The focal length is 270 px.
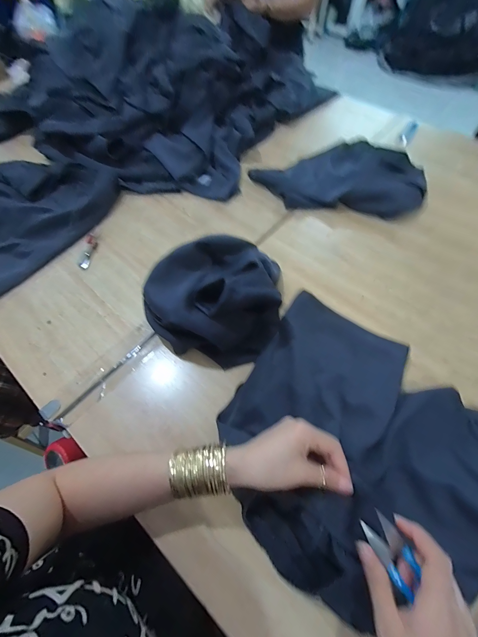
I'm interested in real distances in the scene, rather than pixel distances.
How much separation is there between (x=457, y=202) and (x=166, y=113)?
82.1 cm

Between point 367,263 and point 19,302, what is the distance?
692mm

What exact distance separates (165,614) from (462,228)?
2.765 feet

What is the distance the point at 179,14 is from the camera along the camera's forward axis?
0.707 meters

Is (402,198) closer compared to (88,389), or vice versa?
(88,389)

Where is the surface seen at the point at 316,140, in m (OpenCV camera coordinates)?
(0.216, -0.495, 0.762)

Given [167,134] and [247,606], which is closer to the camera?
[247,606]

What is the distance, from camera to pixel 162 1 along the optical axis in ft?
2.216

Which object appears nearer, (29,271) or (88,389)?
(88,389)

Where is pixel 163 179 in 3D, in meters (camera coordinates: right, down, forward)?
(-0.186, -0.340, 0.671)

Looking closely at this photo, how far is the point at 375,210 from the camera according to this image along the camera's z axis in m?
0.609

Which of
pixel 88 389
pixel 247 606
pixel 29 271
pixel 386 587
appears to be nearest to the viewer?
pixel 386 587

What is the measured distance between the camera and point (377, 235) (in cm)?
59.5

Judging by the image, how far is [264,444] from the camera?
0.962 feet

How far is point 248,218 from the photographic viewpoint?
615 mm

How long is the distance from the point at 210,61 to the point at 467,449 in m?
0.964

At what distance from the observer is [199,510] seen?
36.0 cm

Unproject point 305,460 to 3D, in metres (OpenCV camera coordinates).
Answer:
(0.069, 0.148, 0.285)

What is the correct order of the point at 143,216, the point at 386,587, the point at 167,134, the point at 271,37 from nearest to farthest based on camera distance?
the point at 386,587
the point at 143,216
the point at 167,134
the point at 271,37

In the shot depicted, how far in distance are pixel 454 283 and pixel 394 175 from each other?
0.273 meters

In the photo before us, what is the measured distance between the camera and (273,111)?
0.779m

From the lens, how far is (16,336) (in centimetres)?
49.1

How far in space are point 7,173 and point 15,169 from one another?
0.019 m
